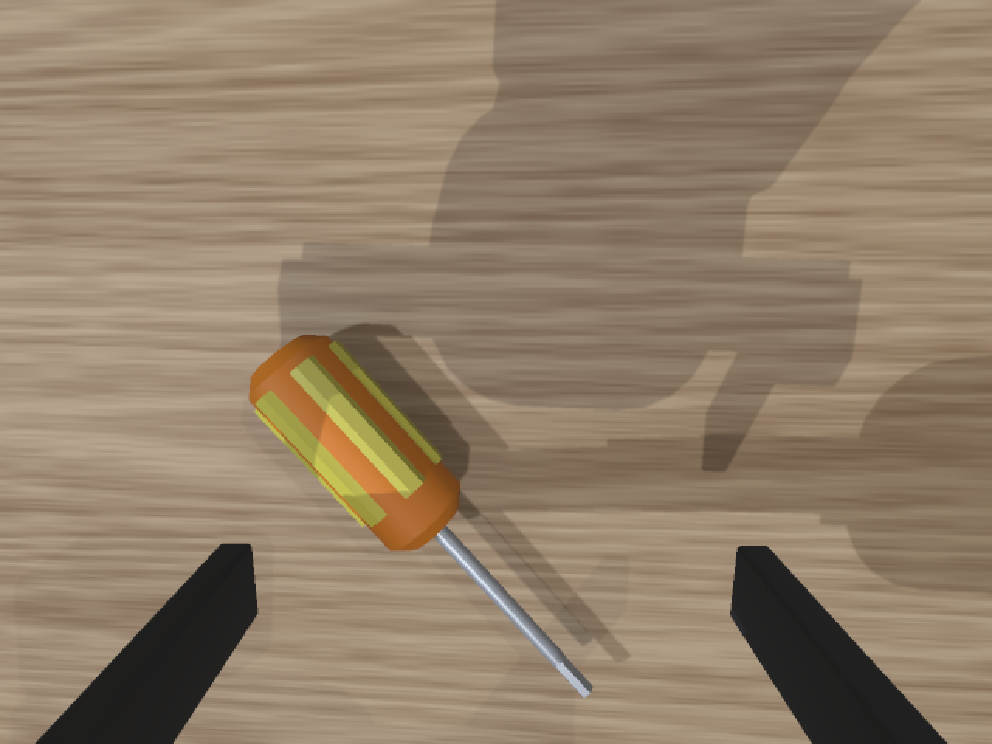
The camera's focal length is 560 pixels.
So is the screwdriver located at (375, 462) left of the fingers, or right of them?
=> left
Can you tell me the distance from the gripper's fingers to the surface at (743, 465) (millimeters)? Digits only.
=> 63
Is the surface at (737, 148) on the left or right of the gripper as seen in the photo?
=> right
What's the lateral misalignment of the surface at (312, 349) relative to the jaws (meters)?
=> left 0.035
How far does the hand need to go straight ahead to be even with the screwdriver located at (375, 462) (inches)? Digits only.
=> 0.6
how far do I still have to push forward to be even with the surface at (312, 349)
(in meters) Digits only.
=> 0.022
